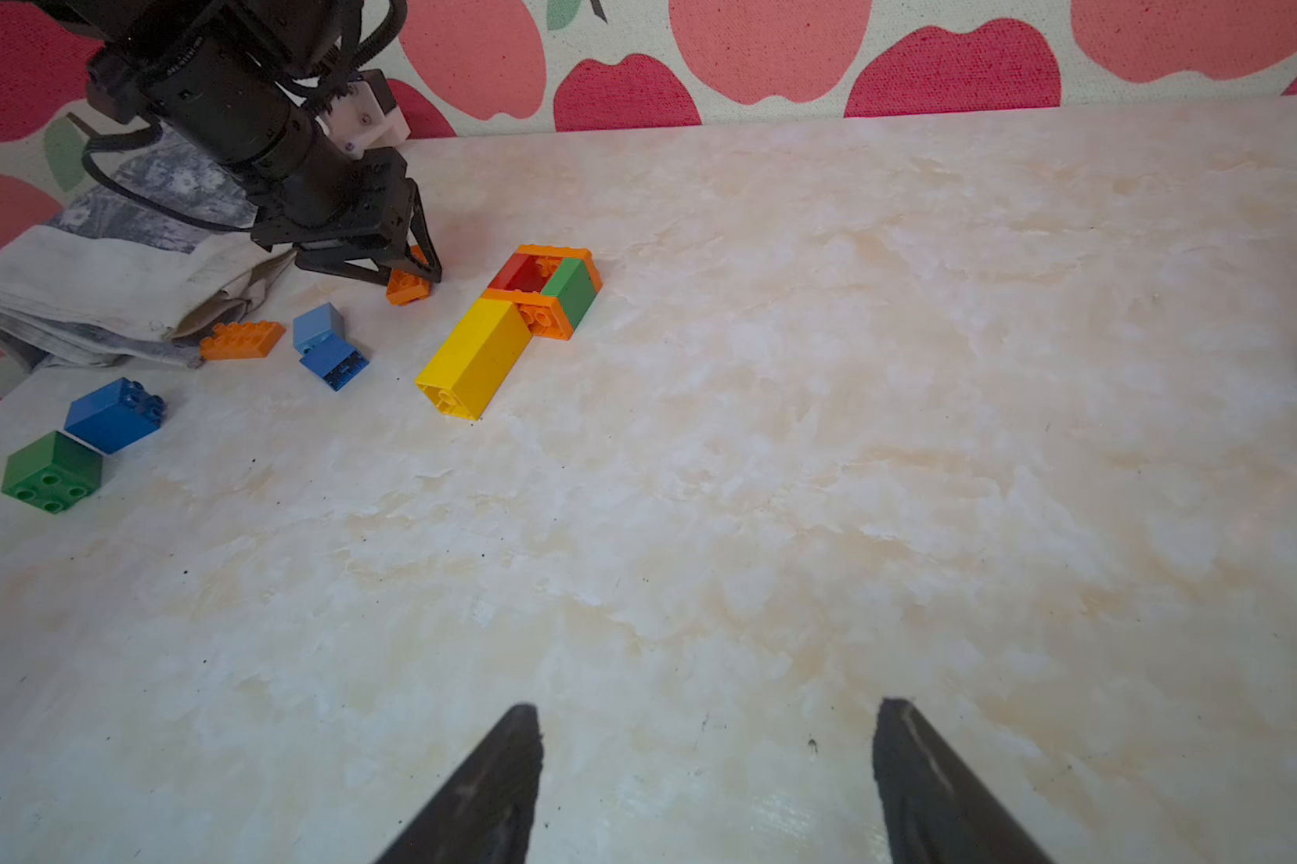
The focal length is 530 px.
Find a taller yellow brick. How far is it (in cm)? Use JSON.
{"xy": [461, 378], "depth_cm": 34.2}
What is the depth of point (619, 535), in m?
0.29
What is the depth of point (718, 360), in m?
0.35
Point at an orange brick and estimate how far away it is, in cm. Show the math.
Location: (247, 339)
Edges: (201, 342), (280, 339)
Span in the image = sqrt((280 - 201)^2 + (342 - 339)^2) = 79 px
Physical span: about 7.0 cm
Depth = focal length * physical span / span in the image = 530 * 7.0 / 79 = 47.0 cm
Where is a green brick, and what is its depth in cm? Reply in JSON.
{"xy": [571, 286], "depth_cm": 38.4}
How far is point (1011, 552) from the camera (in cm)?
24.5
